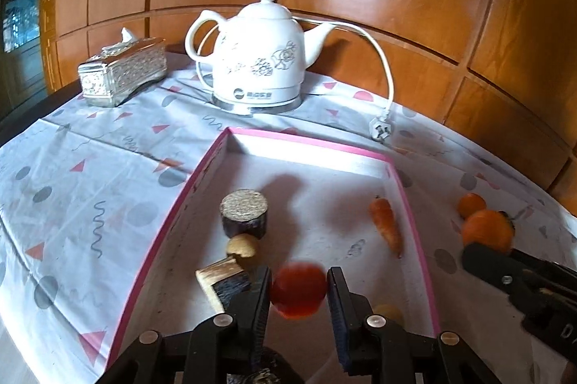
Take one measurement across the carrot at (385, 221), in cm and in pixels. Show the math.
Physical span ≈ 5.6 cm
Opposite edges: (374, 198), (402, 254)
Apparent span = √((402 − 374)² + (254 − 198)²) = 63 px
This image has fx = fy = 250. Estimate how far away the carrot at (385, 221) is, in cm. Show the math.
Depth = focal length × physical span ÷ apparent span = 250 × 5.6 ÷ 63 = 22.2 cm
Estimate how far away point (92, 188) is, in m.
0.198
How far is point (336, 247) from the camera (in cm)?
19.7
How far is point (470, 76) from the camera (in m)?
0.342
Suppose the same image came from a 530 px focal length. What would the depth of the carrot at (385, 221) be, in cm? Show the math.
Depth = focal length × physical span ÷ apparent span = 530 × 5.6 ÷ 63 = 47.1 cm
